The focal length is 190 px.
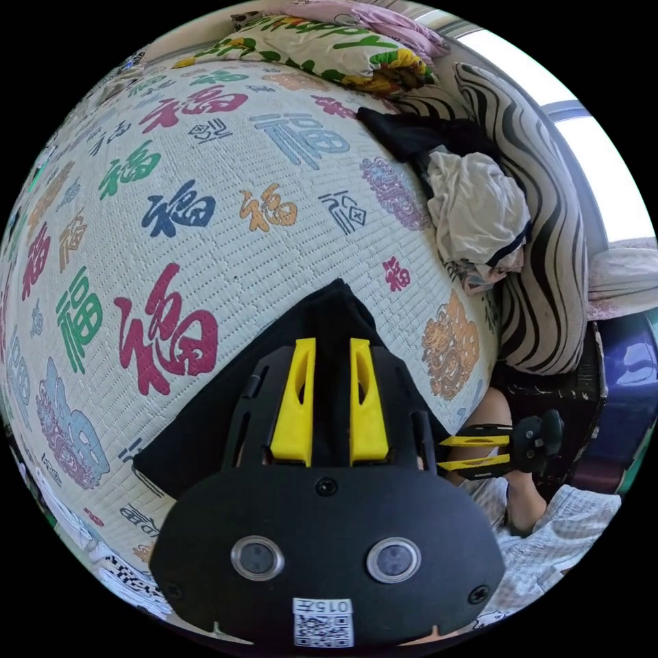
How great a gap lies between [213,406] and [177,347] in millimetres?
66

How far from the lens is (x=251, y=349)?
0.575 feet

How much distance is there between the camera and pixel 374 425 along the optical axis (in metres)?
0.070

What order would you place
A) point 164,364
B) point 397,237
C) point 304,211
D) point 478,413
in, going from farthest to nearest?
1. point 478,413
2. point 397,237
3. point 304,211
4. point 164,364

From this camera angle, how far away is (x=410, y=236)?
0.921 feet

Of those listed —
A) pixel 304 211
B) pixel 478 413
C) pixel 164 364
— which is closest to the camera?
pixel 164 364

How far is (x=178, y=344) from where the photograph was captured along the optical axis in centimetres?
15.0

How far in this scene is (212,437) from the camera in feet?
0.507

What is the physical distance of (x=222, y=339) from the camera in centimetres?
16.8

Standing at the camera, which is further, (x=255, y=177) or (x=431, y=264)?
(x=431, y=264)

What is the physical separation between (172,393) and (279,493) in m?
0.174

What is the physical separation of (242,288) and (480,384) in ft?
1.622

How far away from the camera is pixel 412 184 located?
0.301 meters

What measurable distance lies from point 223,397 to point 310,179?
286 mm

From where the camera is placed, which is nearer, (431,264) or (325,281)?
(325,281)

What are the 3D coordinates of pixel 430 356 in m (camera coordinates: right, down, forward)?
(0.159, 0.031, 0.283)

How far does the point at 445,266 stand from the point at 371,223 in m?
0.182

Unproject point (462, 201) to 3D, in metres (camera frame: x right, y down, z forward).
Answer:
(0.234, -0.241, 0.246)

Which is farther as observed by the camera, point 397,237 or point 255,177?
point 397,237

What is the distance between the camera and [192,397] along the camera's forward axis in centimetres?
15.3

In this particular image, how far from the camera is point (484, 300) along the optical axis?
15.29 inches

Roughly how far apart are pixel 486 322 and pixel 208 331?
1.807 feet

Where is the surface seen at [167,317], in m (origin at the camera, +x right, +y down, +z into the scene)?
(-0.158, -0.018, 0.145)
